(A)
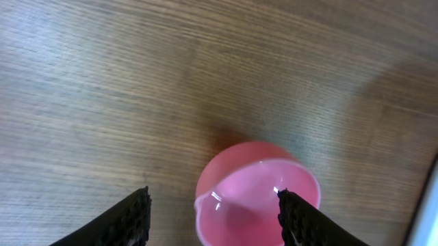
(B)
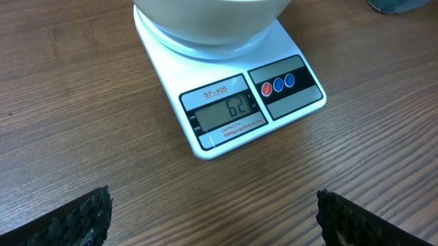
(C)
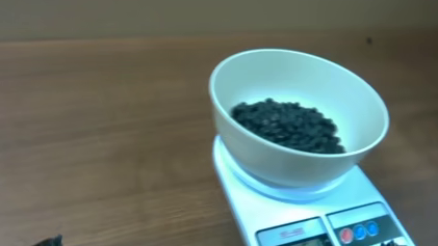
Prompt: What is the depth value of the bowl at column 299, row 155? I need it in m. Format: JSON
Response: {"answer_m": 0.251}

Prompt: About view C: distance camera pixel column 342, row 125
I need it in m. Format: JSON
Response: {"answer_m": 0.354}

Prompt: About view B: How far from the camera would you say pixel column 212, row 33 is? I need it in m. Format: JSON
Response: {"answer_m": 0.169}

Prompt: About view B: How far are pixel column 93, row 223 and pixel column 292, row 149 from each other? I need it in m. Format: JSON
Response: {"answer_m": 0.185}

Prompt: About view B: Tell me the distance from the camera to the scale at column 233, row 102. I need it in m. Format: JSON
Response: {"answer_m": 0.206}

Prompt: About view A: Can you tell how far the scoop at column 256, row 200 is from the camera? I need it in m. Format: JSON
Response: {"answer_m": 0.154}

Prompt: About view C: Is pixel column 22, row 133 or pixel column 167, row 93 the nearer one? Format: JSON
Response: {"answer": "pixel column 22, row 133"}

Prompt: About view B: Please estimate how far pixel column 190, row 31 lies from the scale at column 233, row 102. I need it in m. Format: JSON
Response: {"answer_m": 0.072}

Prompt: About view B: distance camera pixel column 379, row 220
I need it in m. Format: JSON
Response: {"answer_m": 0.068}

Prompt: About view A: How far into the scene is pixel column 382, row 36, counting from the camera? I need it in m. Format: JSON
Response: {"answer_m": 0.175}

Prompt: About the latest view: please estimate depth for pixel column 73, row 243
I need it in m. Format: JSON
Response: {"answer_m": 0.286}

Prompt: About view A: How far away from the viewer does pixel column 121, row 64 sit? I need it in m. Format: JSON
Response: {"answer_m": 0.129}

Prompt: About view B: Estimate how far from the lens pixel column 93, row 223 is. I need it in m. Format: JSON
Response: {"answer_m": 0.083}

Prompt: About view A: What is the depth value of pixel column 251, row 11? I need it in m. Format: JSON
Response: {"answer_m": 0.144}

